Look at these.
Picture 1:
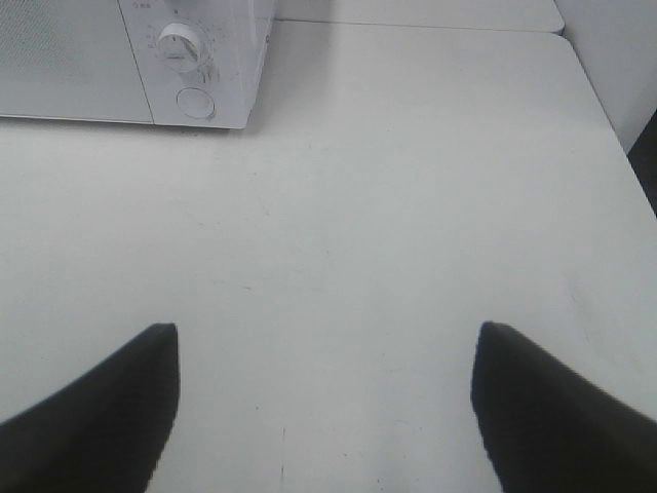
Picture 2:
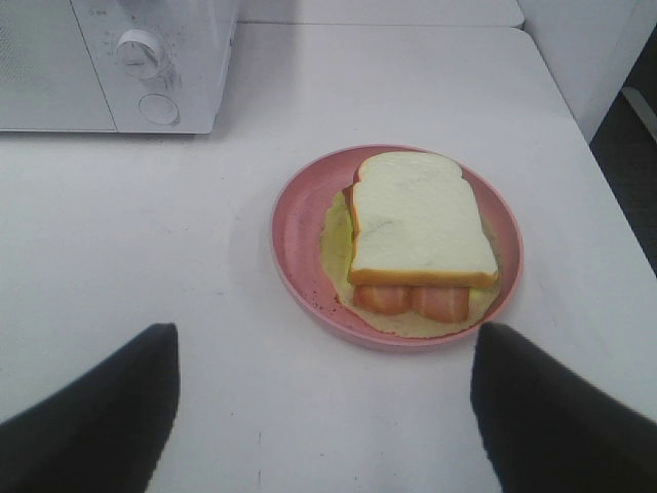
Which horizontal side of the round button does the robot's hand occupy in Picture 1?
Right

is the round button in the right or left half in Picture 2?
Left

